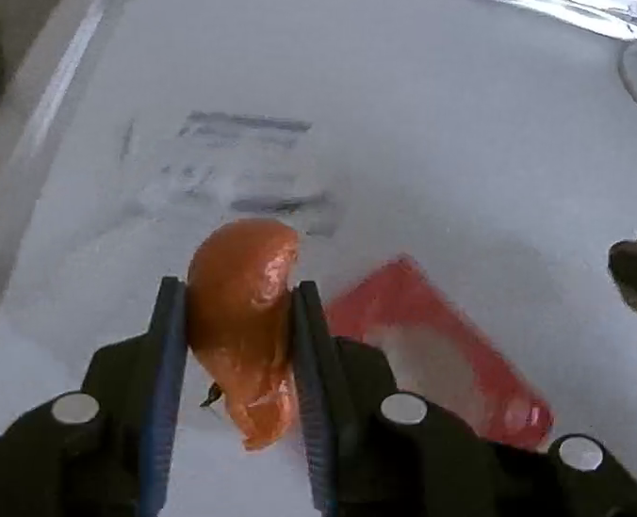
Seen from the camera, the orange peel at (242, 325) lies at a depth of 124 mm.
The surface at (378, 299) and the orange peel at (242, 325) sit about 153 mm from each other.
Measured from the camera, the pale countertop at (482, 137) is 357 mm away.
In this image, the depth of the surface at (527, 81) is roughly 401 mm.
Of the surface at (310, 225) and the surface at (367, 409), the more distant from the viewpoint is the surface at (310, 225).
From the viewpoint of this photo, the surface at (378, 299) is 270 mm away.
